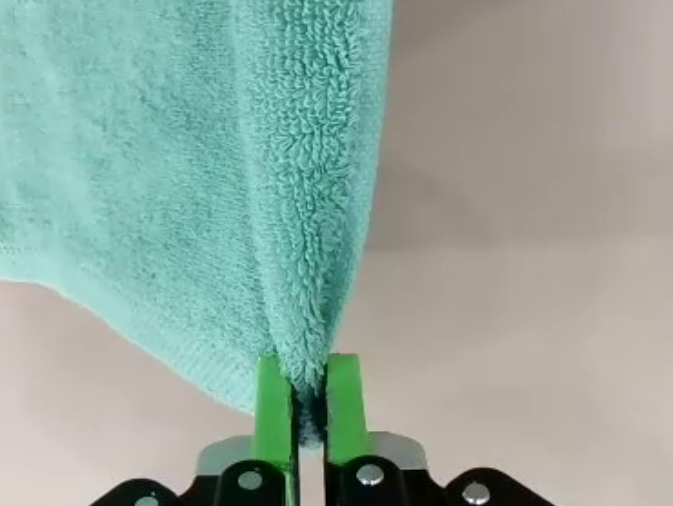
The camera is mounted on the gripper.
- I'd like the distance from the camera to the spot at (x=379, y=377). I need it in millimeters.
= 270
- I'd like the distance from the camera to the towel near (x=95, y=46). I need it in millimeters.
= 216
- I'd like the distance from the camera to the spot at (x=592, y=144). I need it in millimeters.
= 217
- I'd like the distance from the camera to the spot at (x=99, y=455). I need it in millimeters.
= 317
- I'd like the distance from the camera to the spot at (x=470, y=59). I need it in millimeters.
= 210
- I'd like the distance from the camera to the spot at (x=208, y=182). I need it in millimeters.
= 229
